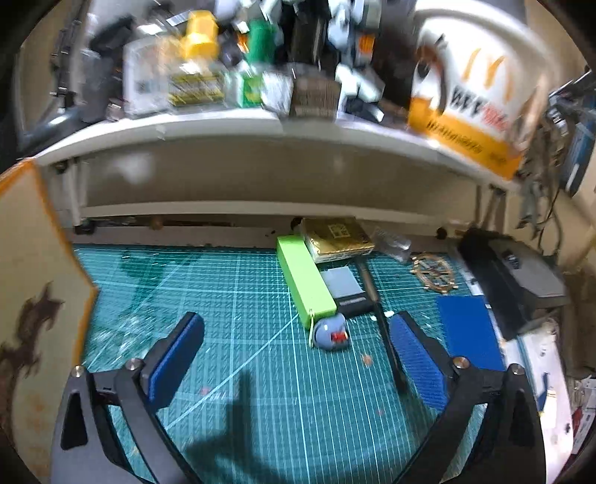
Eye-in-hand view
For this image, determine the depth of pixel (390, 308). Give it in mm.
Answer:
209 mm
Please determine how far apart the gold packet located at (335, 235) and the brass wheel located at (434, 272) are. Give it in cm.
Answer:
13.6 cm
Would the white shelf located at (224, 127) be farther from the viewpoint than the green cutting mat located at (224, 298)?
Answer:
Nope
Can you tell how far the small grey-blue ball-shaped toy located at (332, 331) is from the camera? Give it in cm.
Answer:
16.5 cm
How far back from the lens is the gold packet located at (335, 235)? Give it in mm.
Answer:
244 mm
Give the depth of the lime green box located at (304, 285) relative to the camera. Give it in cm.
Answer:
19.0 cm
